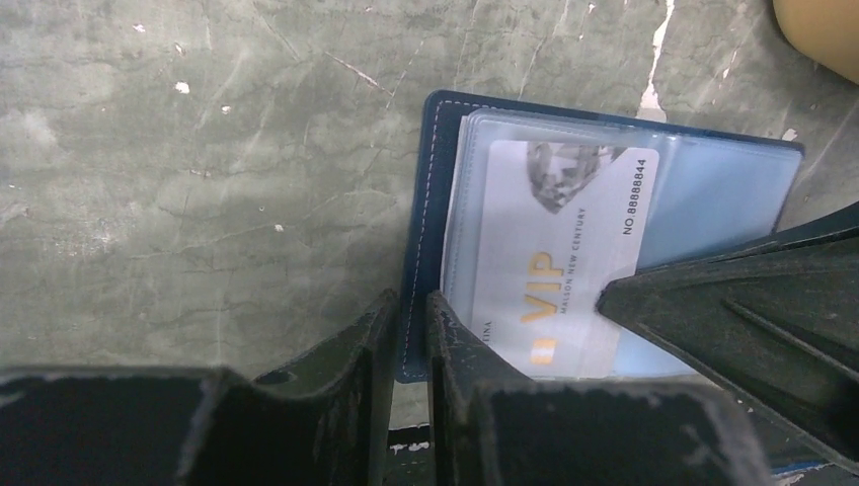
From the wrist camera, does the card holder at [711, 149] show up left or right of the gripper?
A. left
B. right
B. right
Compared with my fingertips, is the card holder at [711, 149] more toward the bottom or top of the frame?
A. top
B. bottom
A. top
